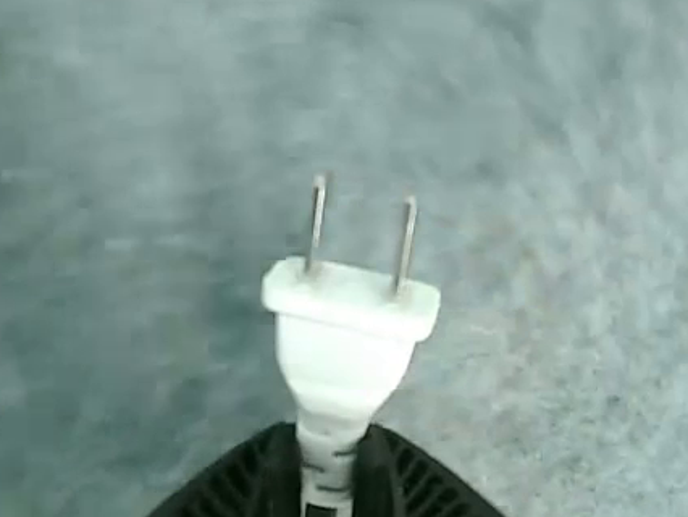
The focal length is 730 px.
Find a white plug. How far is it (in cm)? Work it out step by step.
Pixel: (351, 323)
Edge pixels: (264, 303), (404, 371)
Size in pixels = sqrt((404 - 264)^2 + (371 - 303)^2) = 156 px
Actual size ≈ 2.4 cm
Distance = focal length * actual size / size in pixels = 730 * 2.4 / 156 = 11.2 cm
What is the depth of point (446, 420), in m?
0.15
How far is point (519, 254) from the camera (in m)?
0.14
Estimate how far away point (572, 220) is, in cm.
14.2
